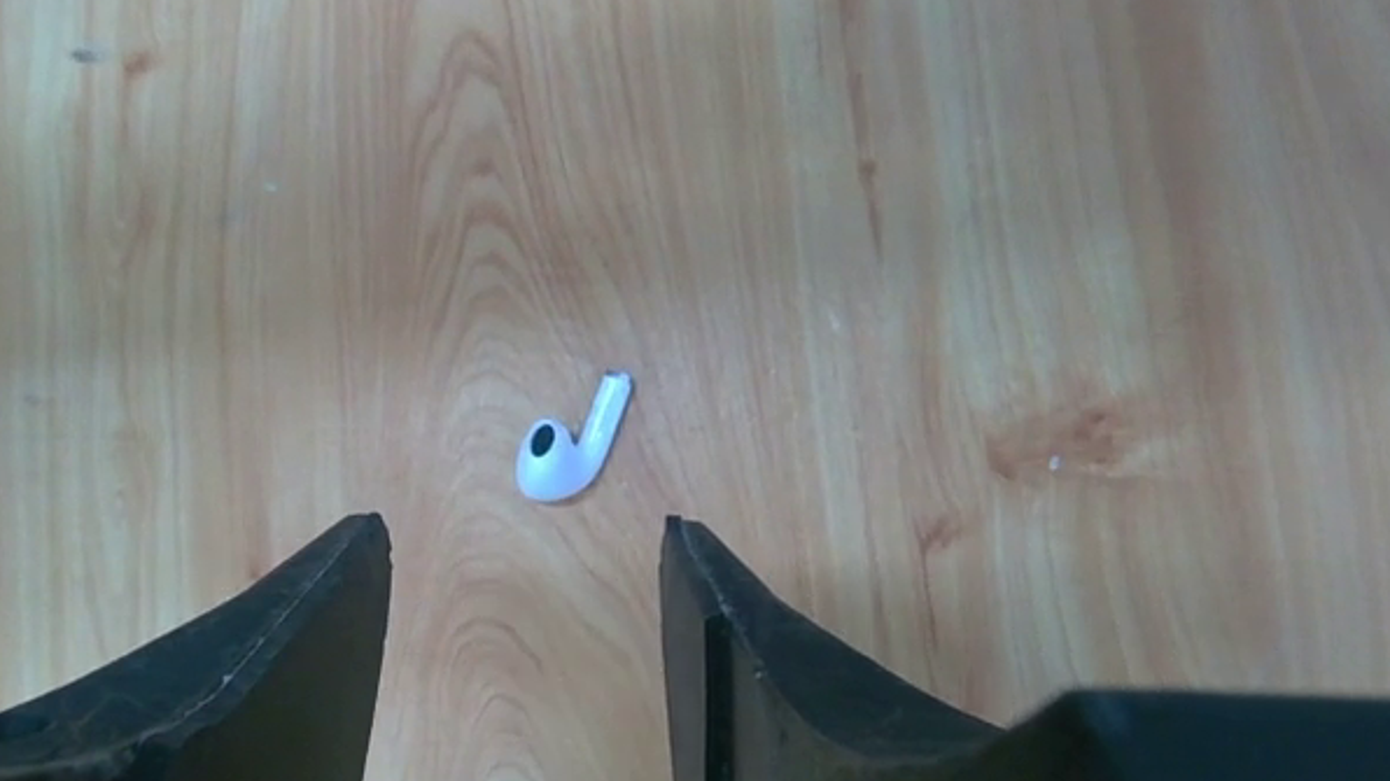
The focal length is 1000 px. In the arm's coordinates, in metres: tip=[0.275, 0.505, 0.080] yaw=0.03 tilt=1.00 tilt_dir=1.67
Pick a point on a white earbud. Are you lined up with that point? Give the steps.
White earbud: at (558, 462)
Going straight down, the gripper lands at: (559, 543)
Offset right in the image ≈ 0.002 m
Offset up in the image ≈ 0.017 m
Image right, in the arm's axes = (cos(yaw), sin(yaw)) = (cos(0.03), sin(0.03)) = (1.000, 0.030)
Image up, in the arm's axes = (-sin(yaw), cos(yaw)) = (-0.030, 1.000)
Move = offset right × image right + offset up × image up = 0.002 × (1.000, 0.030) + 0.017 × (-0.030, 1.000) = (0.001, 0.017) m
Goal = tip + move = (0.275, 0.505) + (0.001, 0.017) = (0.276, 0.522) m
Distance to move = √(0.001² + 0.017²) = 0.017 m
Lined up (within 0.02 m)? 0.017 < 0.02, so yes
